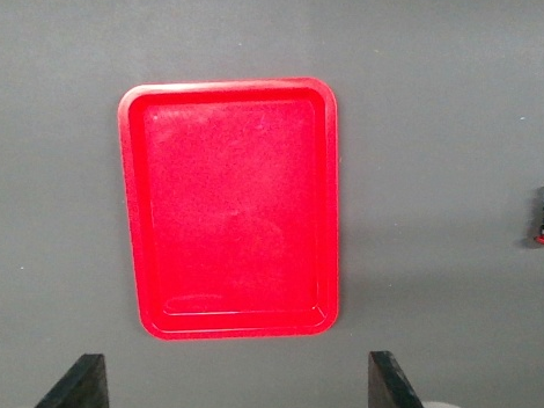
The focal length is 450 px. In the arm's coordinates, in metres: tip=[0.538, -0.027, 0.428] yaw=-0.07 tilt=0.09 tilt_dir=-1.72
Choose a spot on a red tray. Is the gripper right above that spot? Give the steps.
Red tray: pixel (232, 161)
Spot straight below the gripper: (262, 201)
Offset right in the image ≈ -0.038 m
Offset up in the image ≈ 0.051 m
Image right, in the arm's axes = (cos(yaw), sin(yaw)) = (cos(-0.07), sin(-0.07)) = (0.998, -0.070)
Image up, in the arm's axes = (-sin(yaw), cos(yaw)) = (0.070, 0.998)
Move = offset right × image right + offset up × image up = -0.038 × (0.998, -0.070) + 0.051 × (0.070, 0.998) = (-0.034, 0.054) m
Target = tip + move = (0.538, -0.027) + (-0.034, 0.054) = (0.504, 0.027) m
Distance to move = √((-0.034)² + 0.054²) = 0.064 m
Lined up (within 0.02 m)? 0.064 ≥ 0.02, so no
